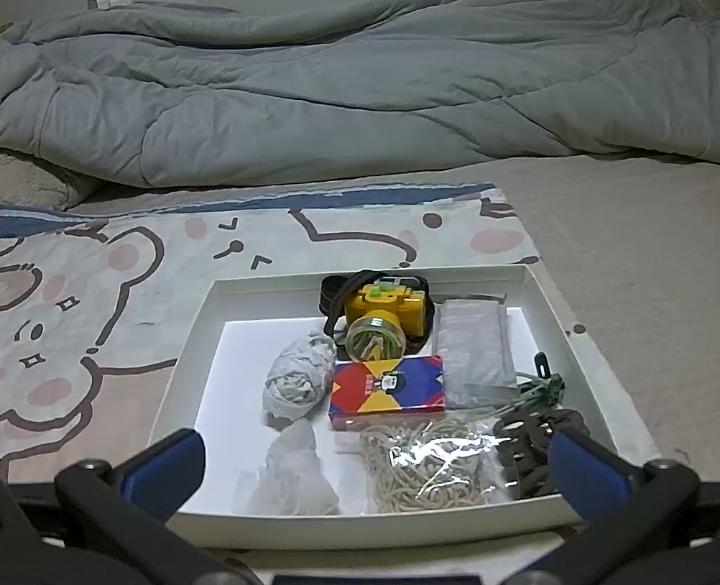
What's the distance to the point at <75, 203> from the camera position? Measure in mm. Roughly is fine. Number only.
854
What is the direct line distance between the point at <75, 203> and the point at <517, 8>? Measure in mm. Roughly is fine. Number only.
985
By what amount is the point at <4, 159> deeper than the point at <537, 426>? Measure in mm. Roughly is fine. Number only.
403
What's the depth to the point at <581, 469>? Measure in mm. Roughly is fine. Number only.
102
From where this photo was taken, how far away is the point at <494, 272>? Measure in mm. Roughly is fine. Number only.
521
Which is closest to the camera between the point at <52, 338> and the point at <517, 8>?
point at <52, 338>
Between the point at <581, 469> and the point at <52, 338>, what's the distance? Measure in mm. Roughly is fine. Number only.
583
